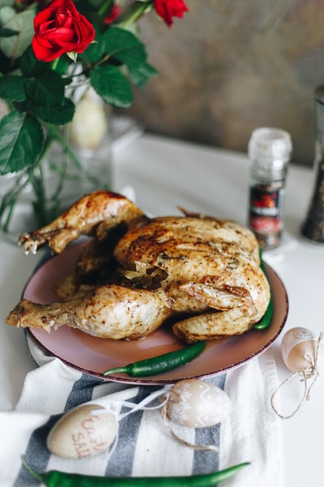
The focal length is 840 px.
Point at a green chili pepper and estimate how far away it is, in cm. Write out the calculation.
Pixel: (133, 480)
Edge pixels: (31, 474), (248, 464)
Apparent size = √((248 - 31)² + (474 - 464)²) = 217 px
Actual size ≈ 17.8 cm
Distance = focal length × actual size / apparent size = 840 × 17.8 / 217 = 68.9 cm
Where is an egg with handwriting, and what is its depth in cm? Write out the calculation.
Pixel: (83, 432)
Edge pixels: (47, 446), (116, 419)
Apparent size = √((116 - 47)² + (446 - 419)²) = 74 px
Actual size ≈ 6.3 cm
Distance = focal length × actual size / apparent size = 840 × 6.3 / 74 = 71.5 cm
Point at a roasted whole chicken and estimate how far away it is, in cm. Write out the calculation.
Pixel: (150, 273)
Edge pixels: (23, 249), (266, 281)
Apparent size = √((266 - 23)² + (281 - 249)²) = 245 px
Actual size ≈ 23.5 cm
Distance = focal length × actual size / apparent size = 840 × 23.5 / 245 = 80.6 cm
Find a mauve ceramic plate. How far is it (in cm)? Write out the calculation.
Pixel: (152, 345)
Edge pixels: (28, 330), (266, 347)
Apparent size = √((266 - 28)² + (347 - 330)²) = 239 px
Actual size ≈ 23.0 cm
Distance = focal length × actual size / apparent size = 840 × 23.0 / 239 = 80.8 cm
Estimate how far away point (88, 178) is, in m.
1.09
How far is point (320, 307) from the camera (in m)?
0.91
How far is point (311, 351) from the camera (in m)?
0.79
